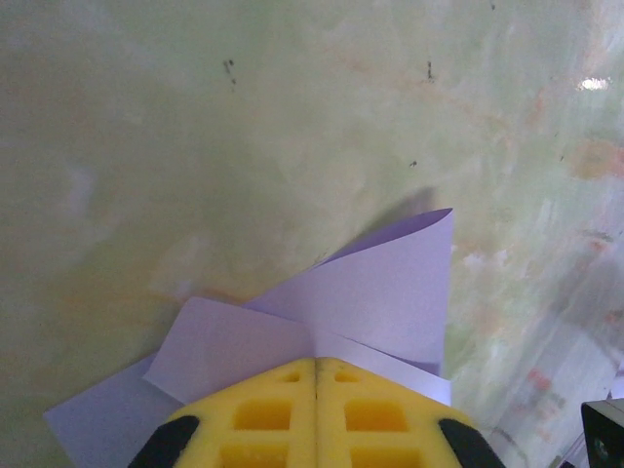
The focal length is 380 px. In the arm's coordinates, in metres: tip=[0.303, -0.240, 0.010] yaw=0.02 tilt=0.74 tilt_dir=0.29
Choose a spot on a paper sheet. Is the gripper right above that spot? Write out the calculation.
Paper sheet: pixel (377, 294)
Where the gripper would land: (316, 353)
Gap right in the image ≈ 0.016 m
Gap up in the image ≈ 0.013 m
Image right, in the arm's axes = (cos(yaw), sin(yaw)) = (cos(0.02), sin(0.02)) = (1.000, 0.020)
Image up, in the arm's axes = (-sin(yaw), cos(yaw)) = (-0.020, 1.000)
Move = gap right * image right + gap up * image up = 0.016 * (1.000, 0.020) + 0.013 * (-0.020, 1.000) = (0.016, 0.013) m
Target = tip + move = (0.303, -0.240) + (0.016, 0.013) = (0.319, -0.227) m
Distance to move = sqrt(0.016^2 + 0.013^2) = 0.021 m
Lined up (within 0.02 m)? 0.021 >= 0.02, so no
